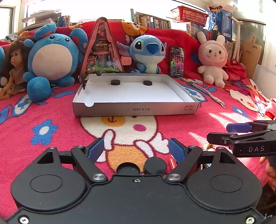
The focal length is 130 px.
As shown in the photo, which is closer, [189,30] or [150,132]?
[150,132]

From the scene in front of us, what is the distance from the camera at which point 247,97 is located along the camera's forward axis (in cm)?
45.5

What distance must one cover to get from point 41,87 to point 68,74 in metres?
0.138

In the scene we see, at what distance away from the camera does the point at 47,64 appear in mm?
323

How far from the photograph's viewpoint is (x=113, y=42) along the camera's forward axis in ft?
1.305

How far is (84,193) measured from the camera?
46 mm

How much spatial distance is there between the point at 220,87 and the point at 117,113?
535 mm

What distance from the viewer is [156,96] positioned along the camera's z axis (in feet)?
1.262

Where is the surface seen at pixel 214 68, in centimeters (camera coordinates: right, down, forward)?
(39.1, -20.3, 54.5)

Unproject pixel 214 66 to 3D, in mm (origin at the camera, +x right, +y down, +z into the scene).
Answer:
(393, -216, 545)

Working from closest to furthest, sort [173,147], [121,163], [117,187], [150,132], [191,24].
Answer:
1. [117,187]
2. [173,147]
3. [121,163]
4. [150,132]
5. [191,24]

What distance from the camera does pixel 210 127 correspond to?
273mm

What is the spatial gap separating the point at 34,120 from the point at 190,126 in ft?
1.195

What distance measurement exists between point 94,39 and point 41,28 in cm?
20.4

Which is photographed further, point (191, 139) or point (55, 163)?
point (191, 139)

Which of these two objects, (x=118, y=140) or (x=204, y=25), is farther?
(x=204, y=25)

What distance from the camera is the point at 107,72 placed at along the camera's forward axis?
457 mm

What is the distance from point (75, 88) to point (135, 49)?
259mm

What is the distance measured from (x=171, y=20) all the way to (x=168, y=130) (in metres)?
0.638

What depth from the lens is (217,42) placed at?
506 millimetres

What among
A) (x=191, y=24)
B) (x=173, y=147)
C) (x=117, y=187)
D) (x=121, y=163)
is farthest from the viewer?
(x=191, y=24)

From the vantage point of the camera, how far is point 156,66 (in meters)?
0.495

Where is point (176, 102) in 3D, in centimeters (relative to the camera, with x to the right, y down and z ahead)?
(8.9, -1.4, 28.4)
